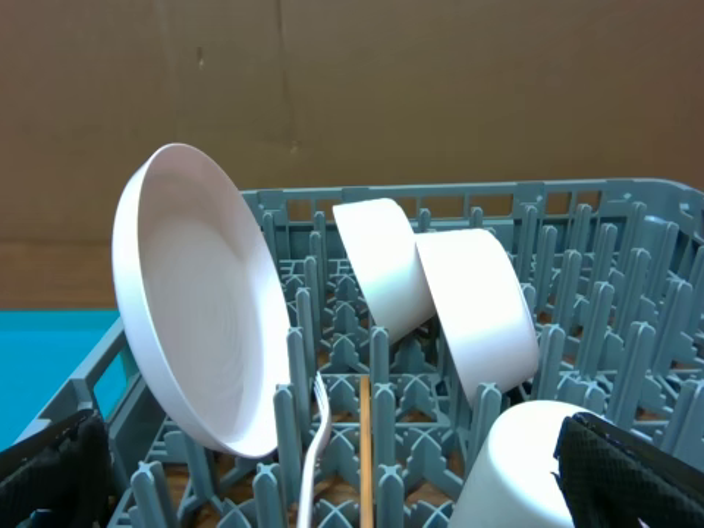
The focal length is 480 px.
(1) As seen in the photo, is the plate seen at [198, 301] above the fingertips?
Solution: Yes.
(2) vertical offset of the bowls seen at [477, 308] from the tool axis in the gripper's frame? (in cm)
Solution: 6.0 centimetres down.
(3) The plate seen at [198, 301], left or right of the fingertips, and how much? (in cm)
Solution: 8.3 centimetres to the left.
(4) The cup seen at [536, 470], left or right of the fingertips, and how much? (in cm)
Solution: 6.9 centimetres to the right.
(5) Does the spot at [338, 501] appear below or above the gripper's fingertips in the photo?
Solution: Below.
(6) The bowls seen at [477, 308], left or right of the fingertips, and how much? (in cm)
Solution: 7.8 centimetres to the right.
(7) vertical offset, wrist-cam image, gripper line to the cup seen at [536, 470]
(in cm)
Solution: 6.2 centimetres down.
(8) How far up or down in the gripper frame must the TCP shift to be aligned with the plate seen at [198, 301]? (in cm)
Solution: 7.1 centimetres down.
